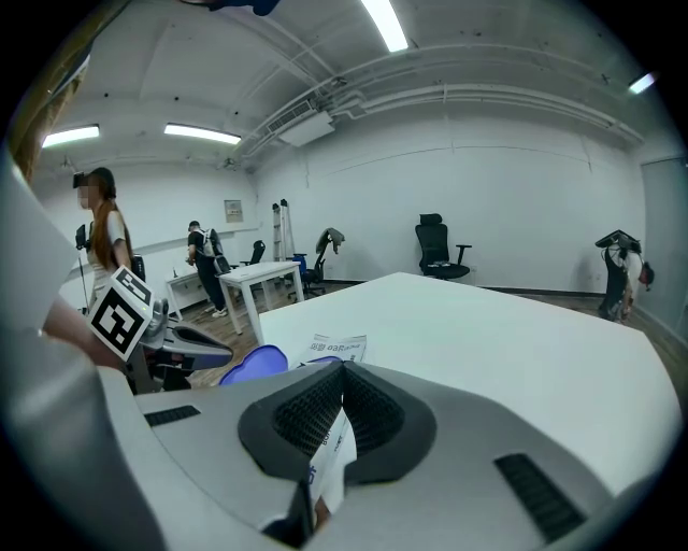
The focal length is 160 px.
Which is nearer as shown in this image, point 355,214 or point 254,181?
point 355,214

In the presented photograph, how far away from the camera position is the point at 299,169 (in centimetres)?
291.5

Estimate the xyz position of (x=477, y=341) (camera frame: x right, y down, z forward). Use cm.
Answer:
(24.2, 10.9, 23.2)

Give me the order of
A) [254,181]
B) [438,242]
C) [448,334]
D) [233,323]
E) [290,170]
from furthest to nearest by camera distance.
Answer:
[254,181], [290,170], [438,242], [233,323], [448,334]

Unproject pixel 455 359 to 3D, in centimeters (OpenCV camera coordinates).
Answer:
(17.5, 12.4, 20.9)

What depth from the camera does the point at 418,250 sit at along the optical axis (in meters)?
2.368

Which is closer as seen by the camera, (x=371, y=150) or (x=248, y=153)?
(x=371, y=150)

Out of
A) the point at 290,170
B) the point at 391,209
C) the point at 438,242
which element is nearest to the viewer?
the point at 438,242

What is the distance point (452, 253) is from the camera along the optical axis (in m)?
2.145

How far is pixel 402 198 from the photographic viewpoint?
225.3cm

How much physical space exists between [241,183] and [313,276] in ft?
10.305

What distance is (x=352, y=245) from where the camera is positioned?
288.1 centimetres

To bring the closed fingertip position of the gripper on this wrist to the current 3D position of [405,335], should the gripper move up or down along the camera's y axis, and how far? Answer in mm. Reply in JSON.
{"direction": "down", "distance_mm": 52}

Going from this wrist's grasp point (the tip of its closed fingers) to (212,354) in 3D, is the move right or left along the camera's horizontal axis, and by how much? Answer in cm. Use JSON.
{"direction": "left", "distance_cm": 16.7}

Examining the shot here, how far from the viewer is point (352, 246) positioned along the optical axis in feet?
9.466

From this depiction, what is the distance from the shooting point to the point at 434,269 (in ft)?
6.293

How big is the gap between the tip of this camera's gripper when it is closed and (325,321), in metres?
0.280

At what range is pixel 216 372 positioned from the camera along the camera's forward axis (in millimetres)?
1137

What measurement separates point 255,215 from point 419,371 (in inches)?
180.66

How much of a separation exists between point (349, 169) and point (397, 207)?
3.534 ft

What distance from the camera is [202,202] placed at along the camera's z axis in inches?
102.26

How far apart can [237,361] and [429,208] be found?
3095mm

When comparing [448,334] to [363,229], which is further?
[363,229]

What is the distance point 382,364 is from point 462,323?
8.11 inches

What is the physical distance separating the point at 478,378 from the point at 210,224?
4.305 metres

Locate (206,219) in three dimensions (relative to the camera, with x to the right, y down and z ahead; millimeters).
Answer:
(-2946, -1335, 2743)

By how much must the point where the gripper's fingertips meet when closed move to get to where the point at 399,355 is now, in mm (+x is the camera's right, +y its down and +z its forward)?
(99, 70, 139)
